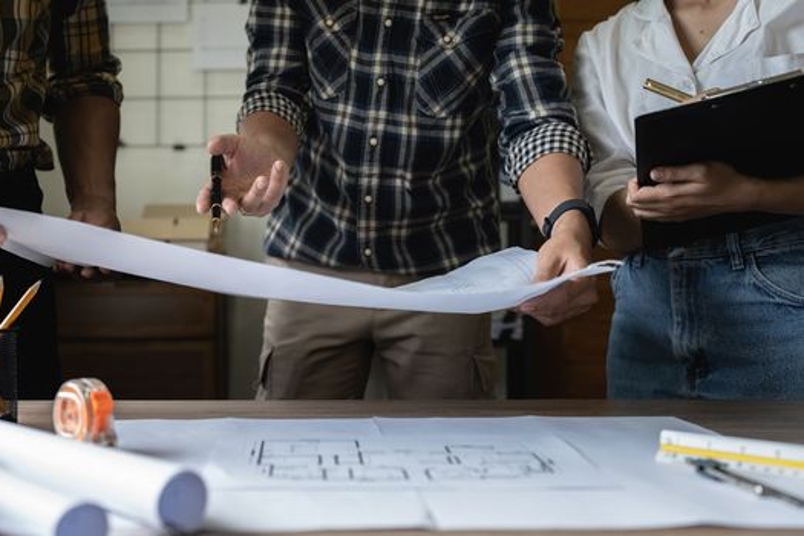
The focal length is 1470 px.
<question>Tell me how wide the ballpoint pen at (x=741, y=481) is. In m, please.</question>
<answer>0.01 metres.</answer>
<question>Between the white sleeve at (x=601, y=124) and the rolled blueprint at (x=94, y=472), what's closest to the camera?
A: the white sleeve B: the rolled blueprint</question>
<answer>B</answer>
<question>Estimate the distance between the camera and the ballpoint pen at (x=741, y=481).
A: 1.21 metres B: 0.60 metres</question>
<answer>A</answer>
